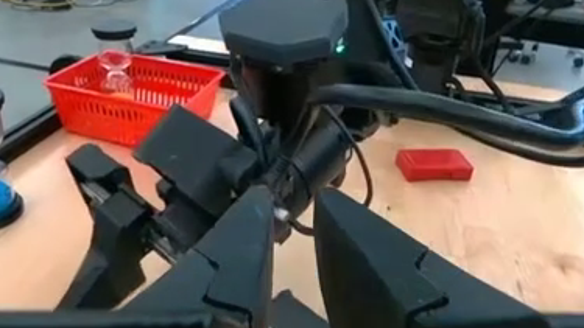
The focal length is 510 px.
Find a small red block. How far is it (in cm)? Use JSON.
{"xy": [424, 164], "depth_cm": 46.7}
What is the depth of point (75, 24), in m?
3.500
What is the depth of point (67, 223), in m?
0.385
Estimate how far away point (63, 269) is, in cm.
34.1
